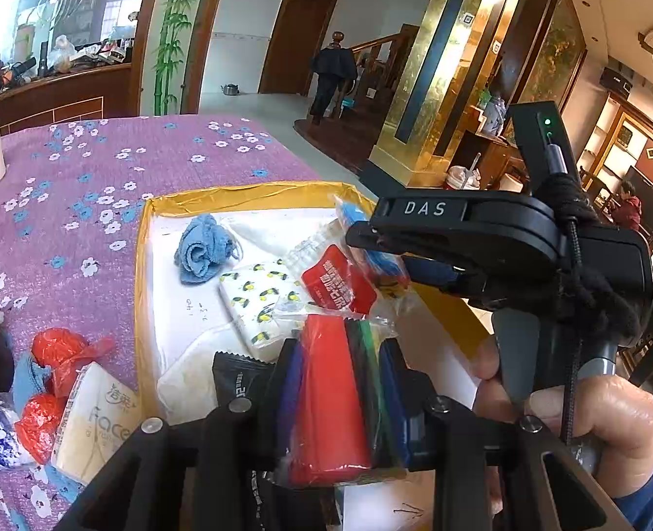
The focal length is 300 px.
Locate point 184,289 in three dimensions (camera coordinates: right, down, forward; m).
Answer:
(-0.117, 0.019, 0.227)

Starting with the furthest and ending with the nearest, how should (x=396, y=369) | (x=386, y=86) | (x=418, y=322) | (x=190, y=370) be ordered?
(x=386, y=86) > (x=418, y=322) > (x=190, y=370) > (x=396, y=369)

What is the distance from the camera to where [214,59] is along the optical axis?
3354 millimetres

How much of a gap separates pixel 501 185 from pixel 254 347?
12.015 feet

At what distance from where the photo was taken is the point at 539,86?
2.41 meters

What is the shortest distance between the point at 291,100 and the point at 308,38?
119.6 cm

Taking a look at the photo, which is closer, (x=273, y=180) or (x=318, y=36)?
(x=273, y=180)

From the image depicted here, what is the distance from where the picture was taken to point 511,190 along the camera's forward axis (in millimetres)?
2927

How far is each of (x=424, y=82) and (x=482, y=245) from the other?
2098 mm

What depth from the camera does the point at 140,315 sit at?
0.16 metres

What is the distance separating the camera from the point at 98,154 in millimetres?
369

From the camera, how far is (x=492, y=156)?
7.765 feet

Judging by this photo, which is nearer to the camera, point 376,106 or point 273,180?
point 273,180

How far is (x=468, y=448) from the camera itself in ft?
0.18

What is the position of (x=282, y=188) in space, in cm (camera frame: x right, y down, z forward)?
(-4.7, -8.2, 30.8)

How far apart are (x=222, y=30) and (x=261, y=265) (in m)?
4.61

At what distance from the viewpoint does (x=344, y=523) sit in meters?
0.12

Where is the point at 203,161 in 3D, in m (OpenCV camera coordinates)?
(-0.188, -0.158, 0.412)

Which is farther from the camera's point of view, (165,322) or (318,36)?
(318,36)

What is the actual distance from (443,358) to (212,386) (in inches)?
7.04

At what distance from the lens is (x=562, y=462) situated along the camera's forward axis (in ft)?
0.14

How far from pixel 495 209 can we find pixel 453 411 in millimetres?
69

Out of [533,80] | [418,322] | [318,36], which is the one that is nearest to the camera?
[418,322]
